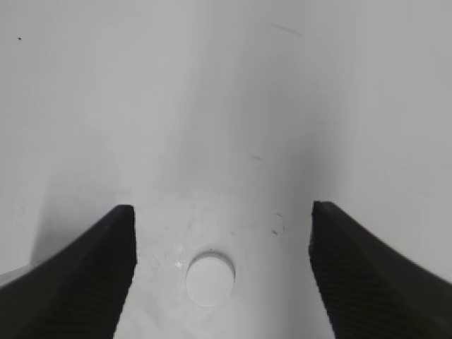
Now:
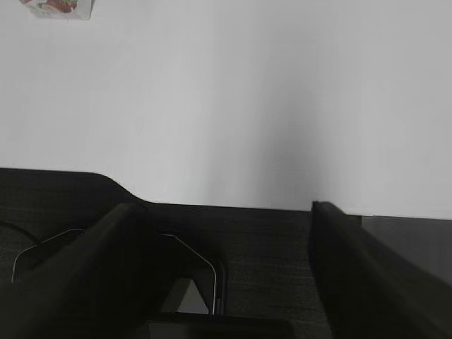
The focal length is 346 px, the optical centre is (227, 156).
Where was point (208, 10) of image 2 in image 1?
[217, 321]
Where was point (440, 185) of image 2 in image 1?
out of view
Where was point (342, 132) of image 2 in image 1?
out of view
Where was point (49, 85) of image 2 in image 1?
out of view
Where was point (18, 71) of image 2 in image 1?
out of view
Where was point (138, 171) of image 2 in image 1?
out of view
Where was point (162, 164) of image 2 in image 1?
out of view
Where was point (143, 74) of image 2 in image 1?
out of view
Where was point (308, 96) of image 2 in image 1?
out of view
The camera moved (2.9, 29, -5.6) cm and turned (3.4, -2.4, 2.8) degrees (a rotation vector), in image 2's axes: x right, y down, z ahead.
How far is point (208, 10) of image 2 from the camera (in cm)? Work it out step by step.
Same point in image 1: (217, 321)
Lens distortion: small
Without the rotation = (217, 321) rotated by (-3.4, 2.4, -2.8) degrees = (240, 347)
Shift in y = 347 - 10 = 337 px
Pixels from centre = 347 - 156 = 191 px
Depth = (focal length * move down - pixels from centre * move ahead) / shift = (346 * 29 - 191 * (-5.6)) / 337 = (10034 - (-1069.6)) / 337 = 11103.6 / 337 = 32.9 cm
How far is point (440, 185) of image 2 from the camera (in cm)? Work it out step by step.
Same point in image 1: out of view, so can't triangulate
Depth by eye ~ 30.0 cm
